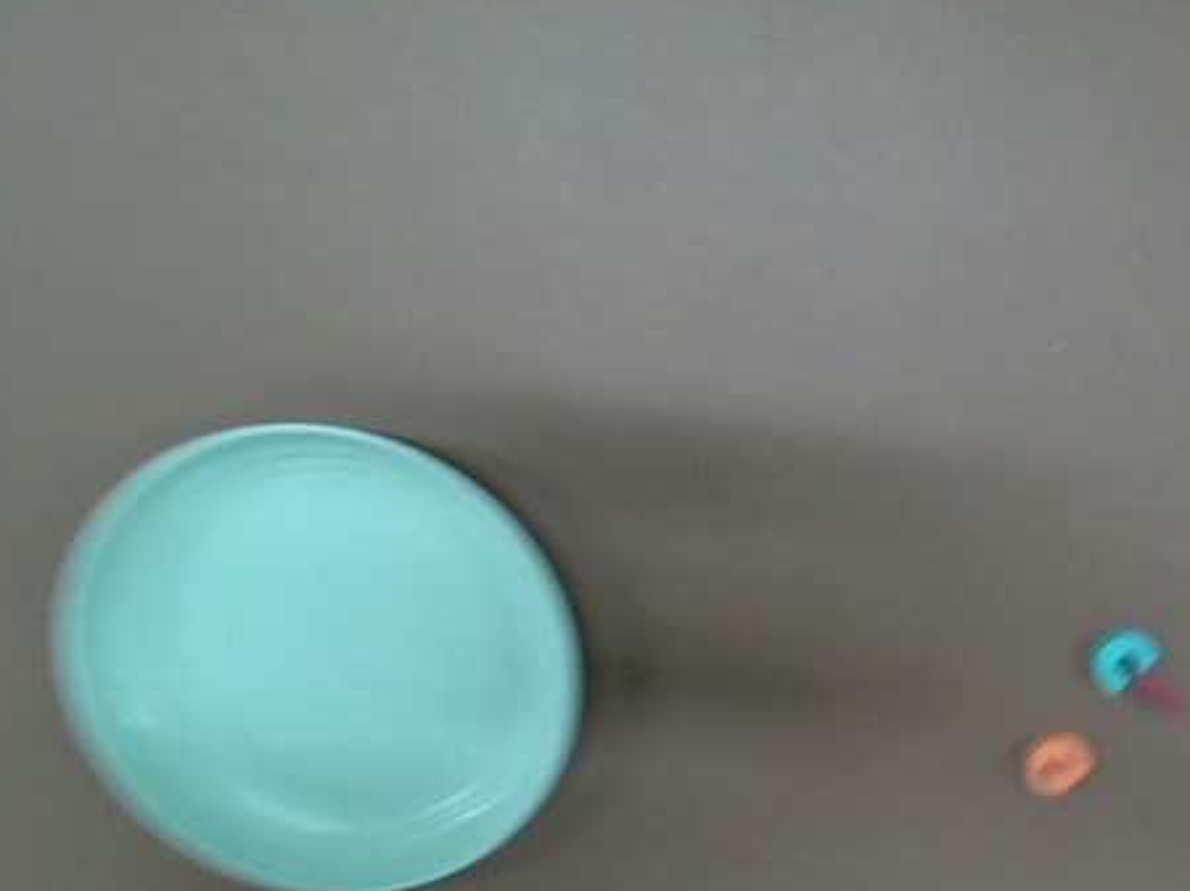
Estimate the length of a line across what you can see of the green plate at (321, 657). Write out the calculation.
Real size ≈ 20.1 cm
Edge pixels: (54, 659), (580, 659)
Size in the image = 580 - 54 = 526 px
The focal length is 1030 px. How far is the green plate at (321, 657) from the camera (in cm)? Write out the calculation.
Depth = focal length · real size / size in the image = 1030 · 20.1 / 526 = 39.4 cm
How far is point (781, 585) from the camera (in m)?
0.421
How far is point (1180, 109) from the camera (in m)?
0.375
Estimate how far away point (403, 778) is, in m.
0.430
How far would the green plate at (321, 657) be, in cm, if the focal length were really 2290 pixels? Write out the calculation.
Depth = focal length · real size / size in the image = 2290 · 20.1 / 526 = 87.5 cm
